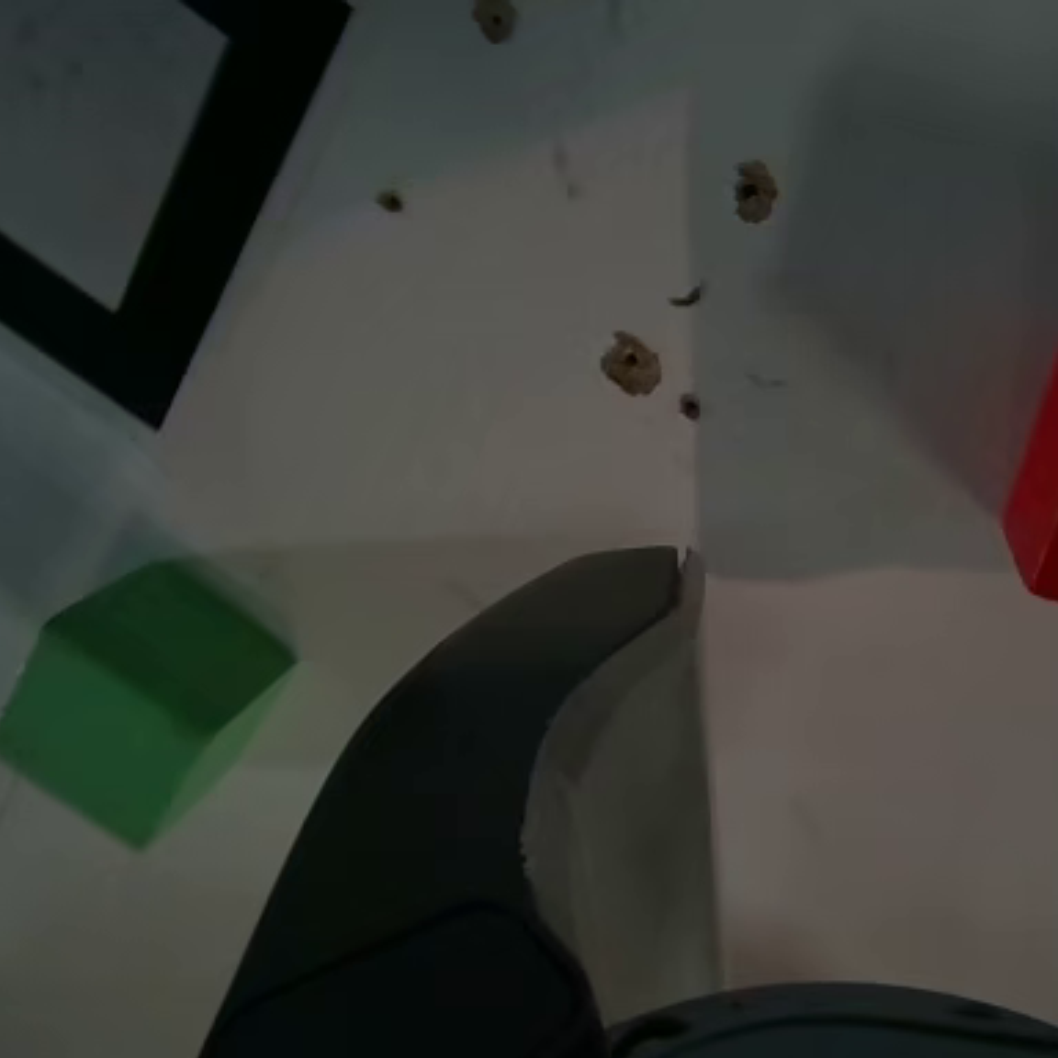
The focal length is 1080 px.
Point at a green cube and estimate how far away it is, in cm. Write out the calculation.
Pixel: (144, 690)
Opposite edges: (69, 803), (211, 582)
Size in pixels = sqrt((211 - 69)^2 + (803 - 582)^2) = 263 px
Real size: about 5.7 cm
Depth = focal length * real size / size in pixels = 1080 * 5.7 / 263 = 23.4 cm
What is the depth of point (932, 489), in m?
0.213
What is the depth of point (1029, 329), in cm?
19.8
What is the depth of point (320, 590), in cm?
24.3
